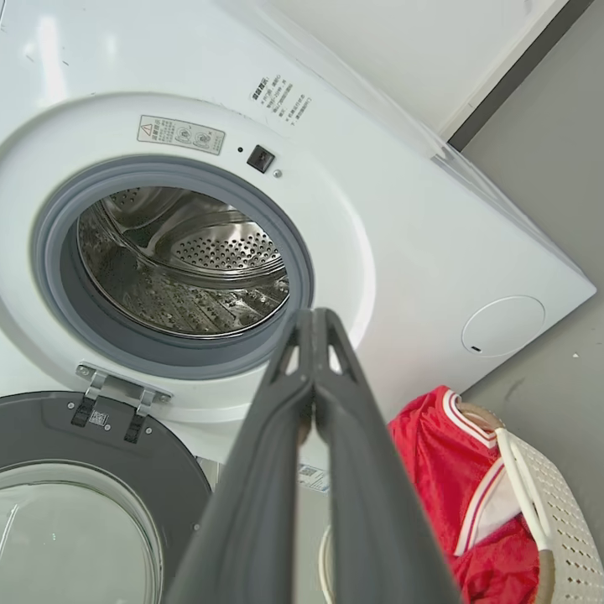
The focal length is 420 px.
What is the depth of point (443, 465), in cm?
51.1
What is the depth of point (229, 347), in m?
0.651
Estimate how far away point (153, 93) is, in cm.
36.8
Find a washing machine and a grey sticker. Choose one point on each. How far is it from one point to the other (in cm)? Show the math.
Washing machine: at (184, 164), depth ≈ 42.8 cm
Grey sticker: at (165, 131), depth ≈ 40.5 cm
Difference in the image plane ≈ 2.9 cm
Depth difference = 42.8 - 40.5 = 2.3 cm
Distance = √(difference in the image plane² + depth difference²) = √(2.9² + 2.3²) = 3.7 cm
